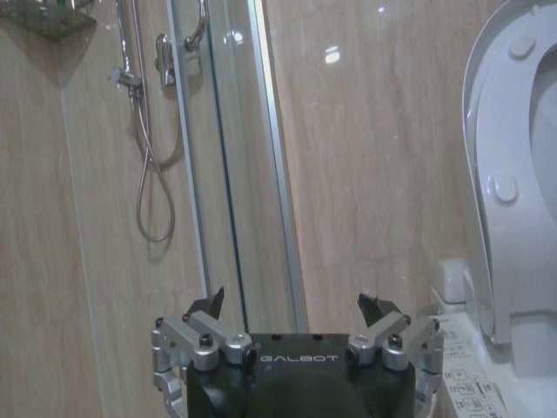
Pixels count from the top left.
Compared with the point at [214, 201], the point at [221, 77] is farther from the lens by 97 mm.
